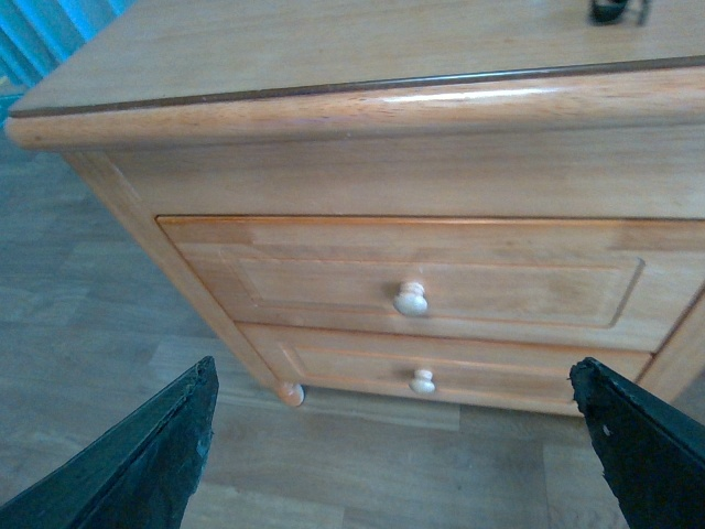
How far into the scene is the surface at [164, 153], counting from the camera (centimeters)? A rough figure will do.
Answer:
27 cm
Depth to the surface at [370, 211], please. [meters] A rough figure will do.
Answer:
0.28 m
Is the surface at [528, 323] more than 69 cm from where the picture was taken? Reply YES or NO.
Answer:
NO
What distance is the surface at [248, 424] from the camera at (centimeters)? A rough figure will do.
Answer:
64 cm
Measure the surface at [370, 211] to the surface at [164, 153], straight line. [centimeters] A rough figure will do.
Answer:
13 cm
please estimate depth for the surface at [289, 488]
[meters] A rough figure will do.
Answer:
0.57 m
